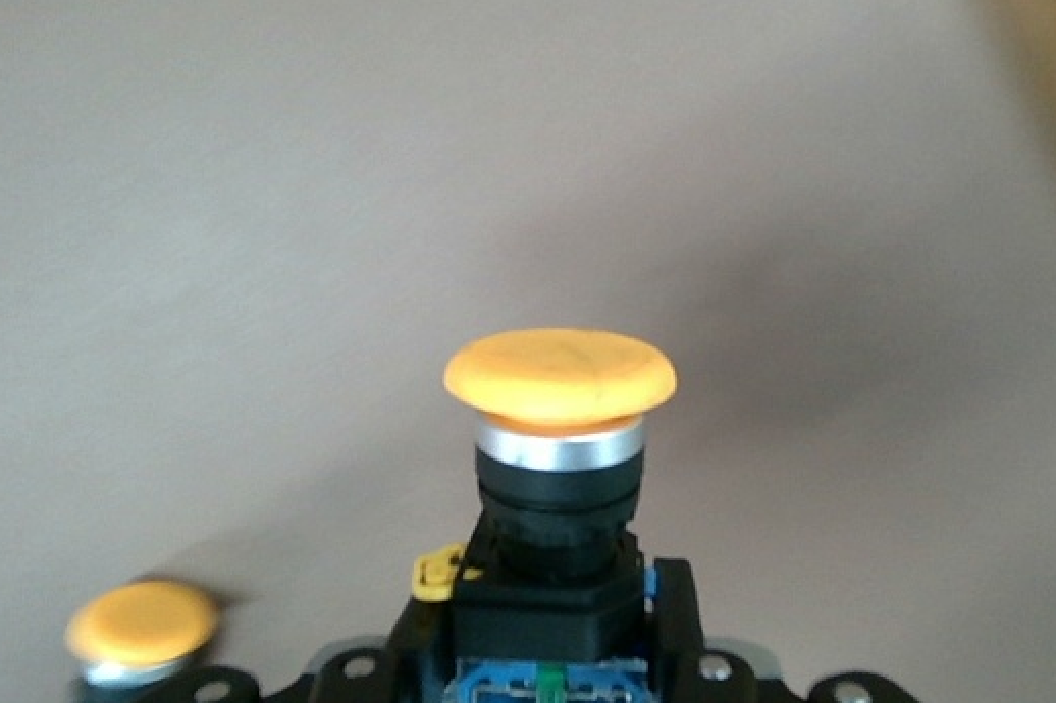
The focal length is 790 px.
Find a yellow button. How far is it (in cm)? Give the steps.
Position in the image: (543, 375)
Endpoints: (445, 377), (675, 377)
Size in pixels = 675 - 445 = 230 px
True size ≈ 3.9 cm
Distance = focal length * true size / size in pixels = 790 * 3.9 / 230 = 13.4 cm
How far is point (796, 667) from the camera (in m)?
0.308
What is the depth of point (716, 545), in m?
0.298
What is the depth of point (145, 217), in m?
0.264
